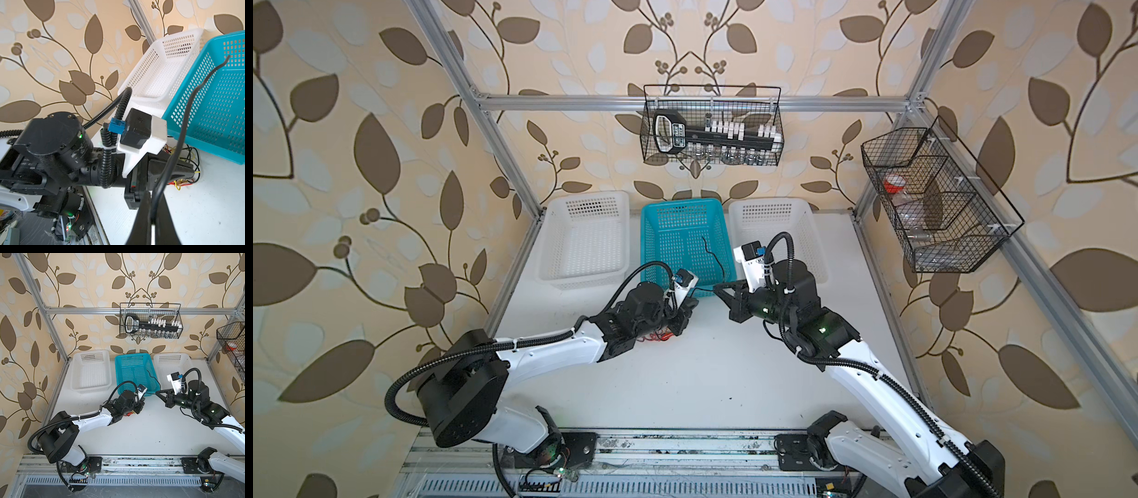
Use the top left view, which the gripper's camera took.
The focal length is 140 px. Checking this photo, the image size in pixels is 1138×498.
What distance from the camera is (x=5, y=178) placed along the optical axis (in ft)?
0.751

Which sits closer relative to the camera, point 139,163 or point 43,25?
point 139,163

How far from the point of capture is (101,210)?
464 mm

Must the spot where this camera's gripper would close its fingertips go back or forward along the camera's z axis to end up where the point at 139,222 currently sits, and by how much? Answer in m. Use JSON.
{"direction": "back", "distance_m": 0.026}

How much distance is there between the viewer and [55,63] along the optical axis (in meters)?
0.646

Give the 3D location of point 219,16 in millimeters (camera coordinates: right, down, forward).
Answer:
(341, -352, 414)

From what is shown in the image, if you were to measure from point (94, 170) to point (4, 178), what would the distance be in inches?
4.58

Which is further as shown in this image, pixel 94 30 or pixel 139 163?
pixel 94 30

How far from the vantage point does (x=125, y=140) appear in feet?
0.485

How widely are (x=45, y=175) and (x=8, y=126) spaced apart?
543mm

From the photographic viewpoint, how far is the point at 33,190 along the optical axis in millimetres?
237

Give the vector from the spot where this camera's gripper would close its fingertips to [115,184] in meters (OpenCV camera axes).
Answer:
(-0.028, 0.040, 0.126)

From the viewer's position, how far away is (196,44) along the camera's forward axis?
429mm

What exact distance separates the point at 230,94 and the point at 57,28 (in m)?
0.686

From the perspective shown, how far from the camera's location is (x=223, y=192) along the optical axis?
0.859ft

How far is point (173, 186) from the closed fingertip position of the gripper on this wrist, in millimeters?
297

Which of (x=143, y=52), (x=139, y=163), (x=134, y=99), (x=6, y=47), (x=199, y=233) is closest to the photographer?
(x=139, y=163)

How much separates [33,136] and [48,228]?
54.0 cm

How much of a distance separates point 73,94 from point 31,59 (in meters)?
0.188

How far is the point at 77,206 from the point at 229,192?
0.460m

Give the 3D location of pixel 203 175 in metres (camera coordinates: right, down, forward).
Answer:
(0.200, 0.121, 0.306)

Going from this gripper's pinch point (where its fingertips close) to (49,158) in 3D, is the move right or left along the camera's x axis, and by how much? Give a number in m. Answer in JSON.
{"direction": "left", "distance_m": 0.098}

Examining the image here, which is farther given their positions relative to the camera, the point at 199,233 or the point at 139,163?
the point at 199,233

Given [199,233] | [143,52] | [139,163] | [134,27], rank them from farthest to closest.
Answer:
[143,52] > [134,27] > [199,233] > [139,163]

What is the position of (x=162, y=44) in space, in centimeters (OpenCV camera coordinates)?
(19.6, -35.4, 63.4)

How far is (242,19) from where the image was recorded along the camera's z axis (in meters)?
0.365

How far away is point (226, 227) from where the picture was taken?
23.4cm
